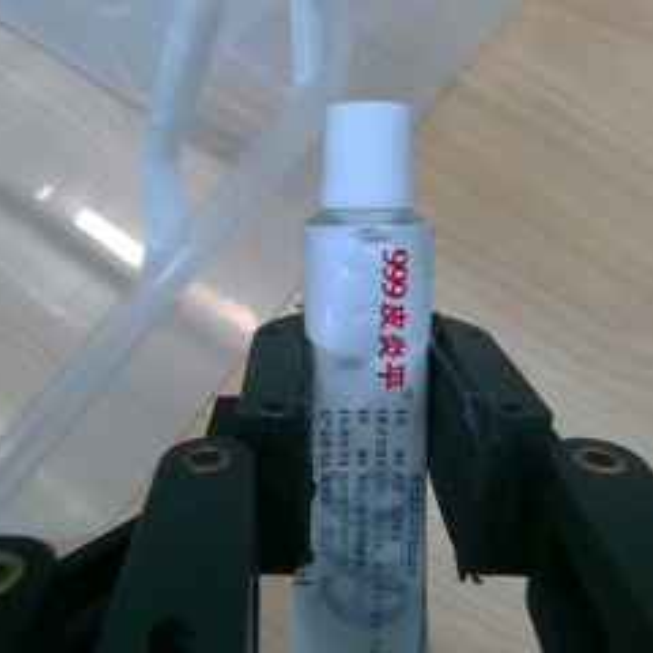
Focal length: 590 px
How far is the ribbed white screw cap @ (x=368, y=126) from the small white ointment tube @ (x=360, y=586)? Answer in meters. 0.072 meters.
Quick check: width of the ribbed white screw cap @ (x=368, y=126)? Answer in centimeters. 1.3 centimeters.
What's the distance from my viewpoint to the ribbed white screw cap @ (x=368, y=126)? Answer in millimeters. 91 millimeters.
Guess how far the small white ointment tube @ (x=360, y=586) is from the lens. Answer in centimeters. 9.3 centimeters.
